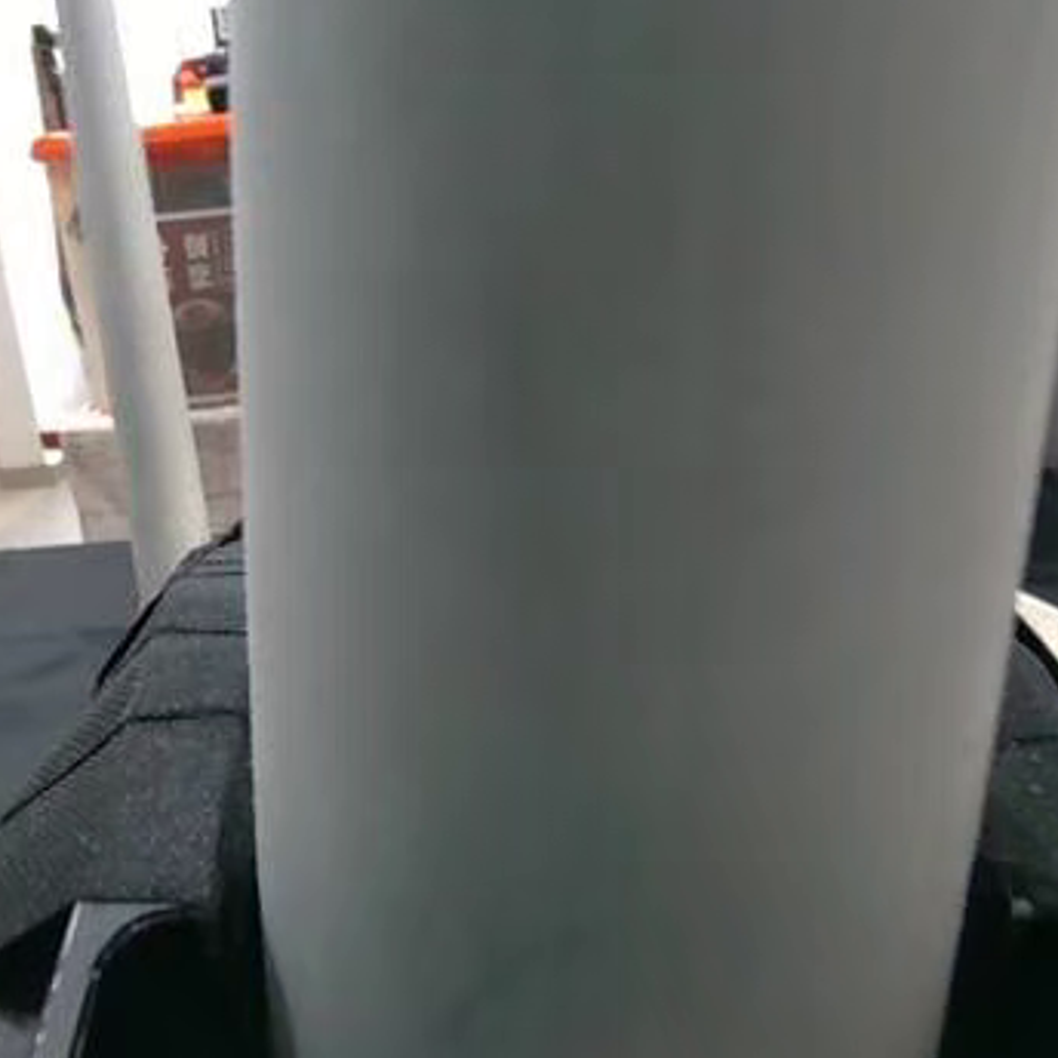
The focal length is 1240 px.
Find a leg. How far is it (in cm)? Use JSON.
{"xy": [668, 419], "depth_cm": 5.4}
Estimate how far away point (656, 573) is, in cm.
5.5
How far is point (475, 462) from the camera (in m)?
0.055
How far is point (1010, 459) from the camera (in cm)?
6.0
